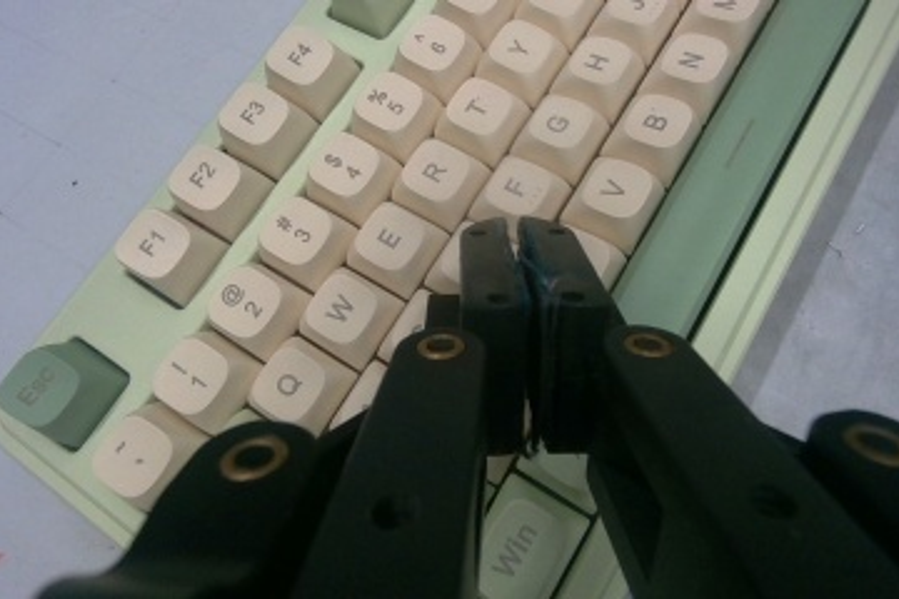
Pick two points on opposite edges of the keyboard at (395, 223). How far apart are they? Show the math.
Actual size ~ 20.0 cm
Endpoints: (59, 315), (873, 93)
Size in pixels = sqrt((873 - 59)**2 + (315 - 93)**2) = 844 px
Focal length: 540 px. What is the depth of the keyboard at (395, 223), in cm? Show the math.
Distance from the camera = focal length * actual size / size in pixels = 540 * 20.0 / 844 = 12.8 cm
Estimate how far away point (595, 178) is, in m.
0.12
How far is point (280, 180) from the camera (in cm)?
13.2
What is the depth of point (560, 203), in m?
0.12
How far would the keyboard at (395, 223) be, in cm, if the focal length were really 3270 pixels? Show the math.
Distance from the camera = focal length * actual size / size in pixels = 3270 * 20.0 / 844 = 77.5 cm
